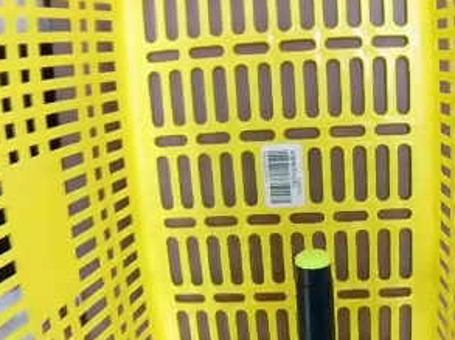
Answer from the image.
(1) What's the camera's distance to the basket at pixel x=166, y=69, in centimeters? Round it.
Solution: Close to 33 cm.
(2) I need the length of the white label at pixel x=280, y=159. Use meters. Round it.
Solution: I'd guess 0.04 m.
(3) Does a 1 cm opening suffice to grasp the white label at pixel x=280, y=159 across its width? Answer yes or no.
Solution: No
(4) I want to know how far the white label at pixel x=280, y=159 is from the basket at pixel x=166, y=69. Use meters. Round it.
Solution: I get 0.09 m.
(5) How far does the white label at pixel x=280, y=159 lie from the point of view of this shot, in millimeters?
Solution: Its depth is about 342 mm.
